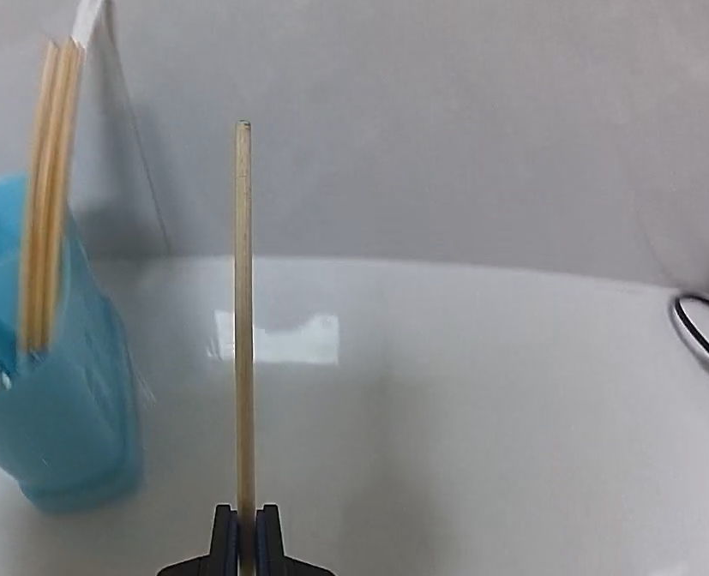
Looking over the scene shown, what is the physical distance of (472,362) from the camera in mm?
353

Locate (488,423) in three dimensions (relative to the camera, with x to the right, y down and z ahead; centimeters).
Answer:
(8.7, 8.2, 32.3)

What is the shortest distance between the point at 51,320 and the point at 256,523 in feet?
0.61

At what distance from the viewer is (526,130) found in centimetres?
32.1

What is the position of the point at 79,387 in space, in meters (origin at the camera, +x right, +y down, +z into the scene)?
(-0.123, 0.042, 0.211)

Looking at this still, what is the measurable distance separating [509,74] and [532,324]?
0.18 meters

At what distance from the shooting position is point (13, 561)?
0.23 meters

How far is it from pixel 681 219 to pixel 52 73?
1.419ft

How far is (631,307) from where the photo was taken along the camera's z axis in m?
0.41

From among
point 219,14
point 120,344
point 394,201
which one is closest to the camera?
point 219,14

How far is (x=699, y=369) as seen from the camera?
14.58 inches

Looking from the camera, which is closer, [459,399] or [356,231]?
[459,399]

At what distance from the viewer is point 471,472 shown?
11.78 inches

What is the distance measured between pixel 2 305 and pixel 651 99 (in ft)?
1.35

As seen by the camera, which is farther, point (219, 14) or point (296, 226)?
point (296, 226)

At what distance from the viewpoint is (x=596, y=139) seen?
0.32m

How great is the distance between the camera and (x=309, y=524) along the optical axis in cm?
27.0

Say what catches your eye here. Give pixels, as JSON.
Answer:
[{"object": "pale wooden chopstick", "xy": [243, 316]}]
